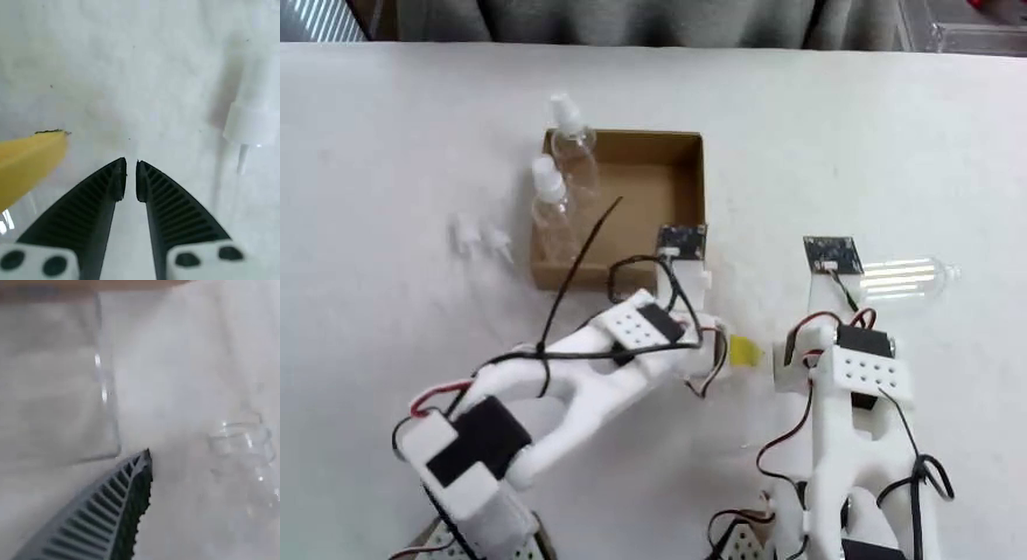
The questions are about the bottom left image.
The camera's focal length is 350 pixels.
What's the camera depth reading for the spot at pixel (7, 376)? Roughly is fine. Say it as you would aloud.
one hundred nineteen millimetres

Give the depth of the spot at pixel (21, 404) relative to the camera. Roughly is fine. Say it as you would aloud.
one hundred twenty-one millimetres

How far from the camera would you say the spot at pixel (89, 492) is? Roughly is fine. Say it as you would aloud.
one hundred eight millimetres

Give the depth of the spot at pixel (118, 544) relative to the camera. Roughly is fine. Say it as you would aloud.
ninety-three millimetres

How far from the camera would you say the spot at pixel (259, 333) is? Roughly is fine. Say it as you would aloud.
one hundred twenty-four millimetres

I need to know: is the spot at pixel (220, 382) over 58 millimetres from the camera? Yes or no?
yes

